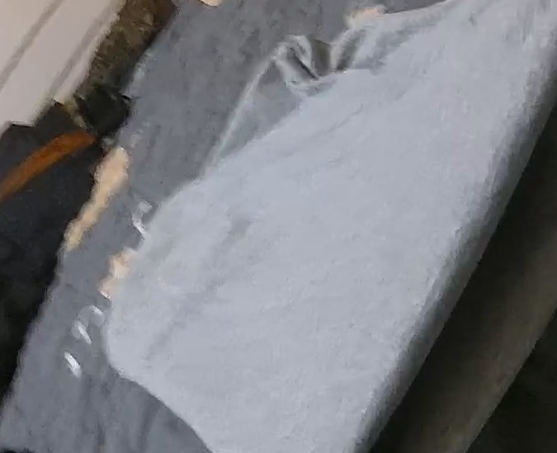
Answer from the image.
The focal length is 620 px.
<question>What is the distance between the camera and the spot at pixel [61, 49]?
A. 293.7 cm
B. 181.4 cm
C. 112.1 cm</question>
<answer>B</answer>
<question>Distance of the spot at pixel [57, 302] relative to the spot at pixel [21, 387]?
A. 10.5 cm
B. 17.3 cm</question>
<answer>A</answer>
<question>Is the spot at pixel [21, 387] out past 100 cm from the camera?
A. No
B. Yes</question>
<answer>A</answer>
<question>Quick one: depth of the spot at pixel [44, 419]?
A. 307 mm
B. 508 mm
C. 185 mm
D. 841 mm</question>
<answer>B</answer>
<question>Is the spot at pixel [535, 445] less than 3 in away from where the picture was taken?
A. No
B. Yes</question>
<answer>A</answer>
